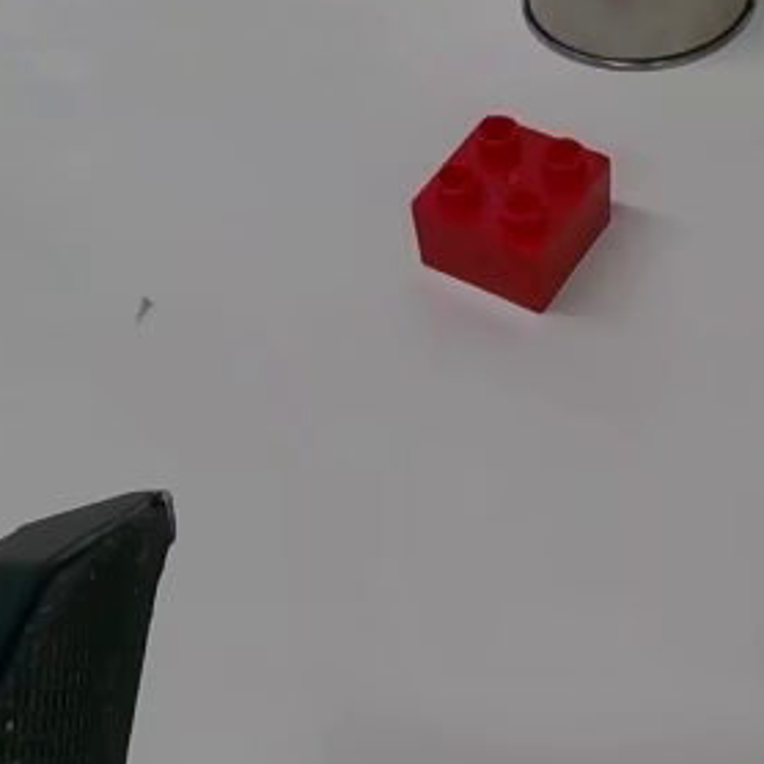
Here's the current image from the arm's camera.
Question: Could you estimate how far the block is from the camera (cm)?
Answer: Around 21.8 cm.

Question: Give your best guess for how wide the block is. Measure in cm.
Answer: The block: about 3.7 cm.

